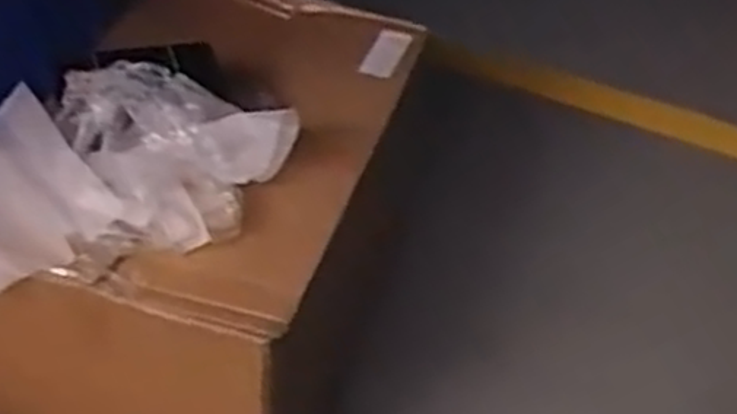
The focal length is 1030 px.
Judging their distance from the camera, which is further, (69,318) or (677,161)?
(677,161)

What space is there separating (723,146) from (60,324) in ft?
3.931

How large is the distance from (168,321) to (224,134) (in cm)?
21.2

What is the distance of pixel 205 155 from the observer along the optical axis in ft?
3.621

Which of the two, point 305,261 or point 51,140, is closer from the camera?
point 51,140

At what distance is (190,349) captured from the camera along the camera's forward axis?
1.104 m

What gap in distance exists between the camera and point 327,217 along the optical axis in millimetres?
1191

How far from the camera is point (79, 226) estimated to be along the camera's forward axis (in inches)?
42.78

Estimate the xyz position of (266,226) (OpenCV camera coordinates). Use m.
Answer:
(-0.115, 0.022, 1.167)

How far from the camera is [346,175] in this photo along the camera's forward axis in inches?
48.08

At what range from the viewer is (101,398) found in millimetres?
1232

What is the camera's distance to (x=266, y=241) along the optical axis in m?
1.162

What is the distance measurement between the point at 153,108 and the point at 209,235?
0.484 ft

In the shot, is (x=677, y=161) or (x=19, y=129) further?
(x=677, y=161)

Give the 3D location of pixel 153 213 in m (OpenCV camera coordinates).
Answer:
(-0.226, 0.007, 1.089)

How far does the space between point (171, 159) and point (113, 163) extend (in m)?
0.060

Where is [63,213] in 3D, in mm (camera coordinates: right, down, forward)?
(-318, 7, 1082)

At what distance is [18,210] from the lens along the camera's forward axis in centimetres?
110.6

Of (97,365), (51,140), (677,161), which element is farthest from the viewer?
(677,161)

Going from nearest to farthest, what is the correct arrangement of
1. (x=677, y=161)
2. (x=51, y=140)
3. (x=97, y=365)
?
(x=51, y=140) < (x=97, y=365) < (x=677, y=161)

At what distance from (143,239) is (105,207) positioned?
51 millimetres

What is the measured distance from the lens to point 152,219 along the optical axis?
1.087m

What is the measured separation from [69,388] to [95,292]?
0.222 metres
